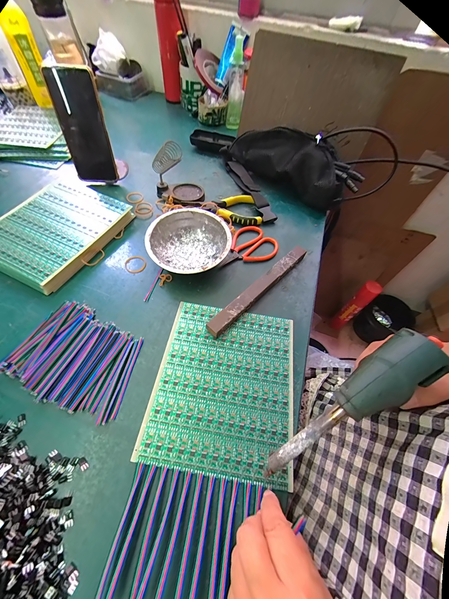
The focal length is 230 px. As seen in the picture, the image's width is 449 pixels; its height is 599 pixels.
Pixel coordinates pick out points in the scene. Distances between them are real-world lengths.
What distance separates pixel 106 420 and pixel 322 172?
1.717ft

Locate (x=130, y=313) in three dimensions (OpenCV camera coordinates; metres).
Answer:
(-0.132, 0.020, 0.322)

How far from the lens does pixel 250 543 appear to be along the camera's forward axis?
171 millimetres

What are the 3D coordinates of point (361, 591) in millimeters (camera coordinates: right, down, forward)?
(98, 208, 164)

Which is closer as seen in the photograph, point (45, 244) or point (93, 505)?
point (93, 505)

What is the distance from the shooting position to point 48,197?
407 millimetres

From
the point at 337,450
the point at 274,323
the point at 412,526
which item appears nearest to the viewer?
the point at 412,526

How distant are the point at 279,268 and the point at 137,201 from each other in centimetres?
31.3

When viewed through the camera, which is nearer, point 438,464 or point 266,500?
point 438,464

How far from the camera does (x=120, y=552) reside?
19.5cm

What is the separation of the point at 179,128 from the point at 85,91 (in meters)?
0.31

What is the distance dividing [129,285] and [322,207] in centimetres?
39.6

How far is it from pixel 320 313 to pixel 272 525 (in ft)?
3.54

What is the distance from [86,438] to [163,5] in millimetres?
890

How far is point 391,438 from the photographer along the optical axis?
0.692 feet

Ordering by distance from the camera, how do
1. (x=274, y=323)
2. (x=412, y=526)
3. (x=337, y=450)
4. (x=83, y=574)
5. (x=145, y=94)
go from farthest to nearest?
(x=145, y=94) > (x=274, y=323) > (x=337, y=450) > (x=83, y=574) > (x=412, y=526)

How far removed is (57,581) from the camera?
0.19 metres

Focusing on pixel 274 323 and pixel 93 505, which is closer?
pixel 93 505

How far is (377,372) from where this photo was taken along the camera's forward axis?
0.19 metres

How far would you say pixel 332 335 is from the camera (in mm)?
1106

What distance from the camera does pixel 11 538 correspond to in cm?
19.2

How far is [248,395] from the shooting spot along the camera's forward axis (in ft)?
0.90

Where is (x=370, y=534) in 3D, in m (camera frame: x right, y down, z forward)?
(0.115, 0.184, 0.180)
